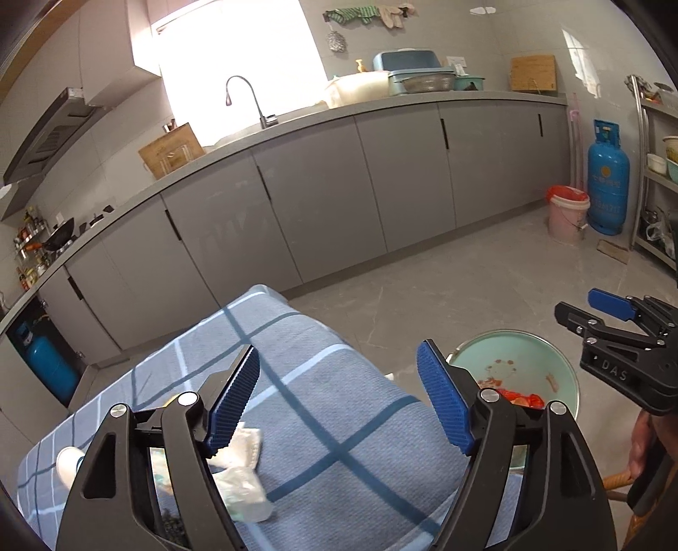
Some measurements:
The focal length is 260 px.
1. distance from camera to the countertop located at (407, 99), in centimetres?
Depth: 88.1 cm.
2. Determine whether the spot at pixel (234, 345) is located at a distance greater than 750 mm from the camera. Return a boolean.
false
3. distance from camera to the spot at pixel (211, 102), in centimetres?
Roughly 115.1 cm.
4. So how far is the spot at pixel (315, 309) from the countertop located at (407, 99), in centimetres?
roughly 100.9 cm
